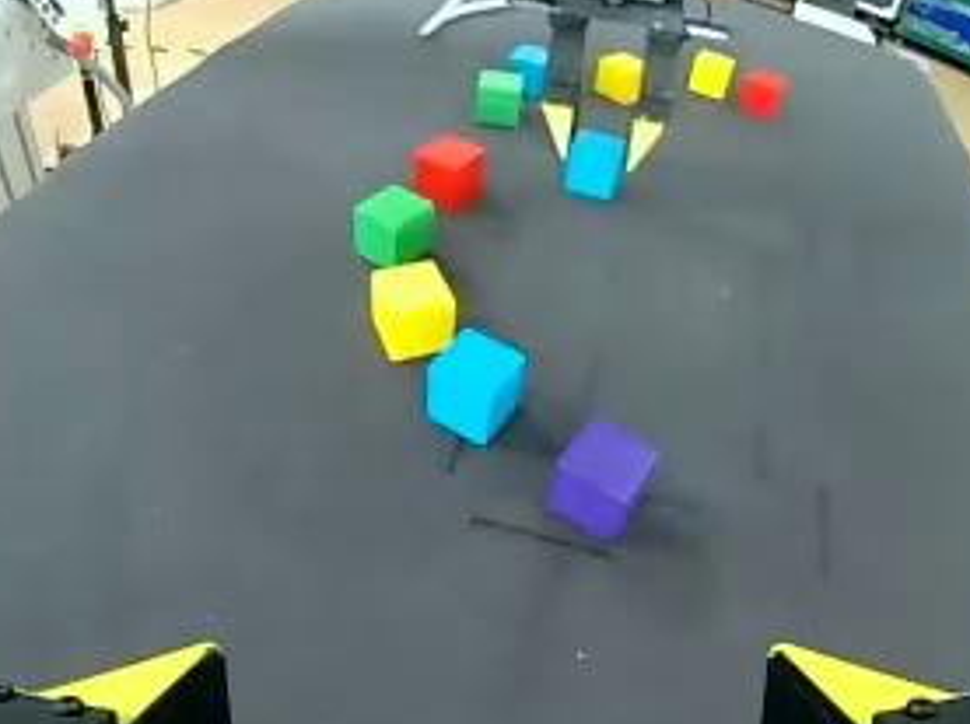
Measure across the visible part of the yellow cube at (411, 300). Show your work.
True size ~ 3.9 cm
Edge pixels: (405, 267), (421, 353)
Apparent size = sqrt((421 - 405)**2 + (353 - 267)**2) = 87 px
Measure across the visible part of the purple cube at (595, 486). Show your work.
True size ~ 3.9 cm
Edge pixels: (577, 523), (623, 432)
Apparent size = sqrt((623 - 577)**2 + (523 - 432)**2) = 102 px
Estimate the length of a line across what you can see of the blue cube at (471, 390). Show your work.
True size ~ 4.2 cm
Edge pixels: (451, 432), (496, 341)
Apparent size = sqrt((496 - 451)**2 + (432 - 341)**2) = 102 px
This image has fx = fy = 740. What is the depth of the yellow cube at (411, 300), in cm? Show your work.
Depth = focal length * true size / apparent size = 740 * 3.9 / 87 = 33.2 cm
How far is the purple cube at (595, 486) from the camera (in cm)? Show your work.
Depth = focal length * true size / apparent size = 740 * 3.9 / 102 = 28.3 cm
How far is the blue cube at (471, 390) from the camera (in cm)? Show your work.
Depth = focal length * true size / apparent size = 740 * 4.2 / 102 = 30.5 cm
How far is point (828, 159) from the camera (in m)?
0.515
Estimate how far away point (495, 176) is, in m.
0.445
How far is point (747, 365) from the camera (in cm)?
35.5
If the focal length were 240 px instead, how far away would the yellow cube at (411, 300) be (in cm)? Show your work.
Depth = focal length * true size / apparent size = 240 * 3.9 / 87 = 10.8 cm
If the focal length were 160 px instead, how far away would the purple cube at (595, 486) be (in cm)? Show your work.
Depth = focal length * true size / apparent size = 160 * 3.9 / 102 = 6.1 cm
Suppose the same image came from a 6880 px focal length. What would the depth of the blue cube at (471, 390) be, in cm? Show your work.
Depth = focal length * true size / apparent size = 6880 * 4.2 / 102 = 283.3 cm
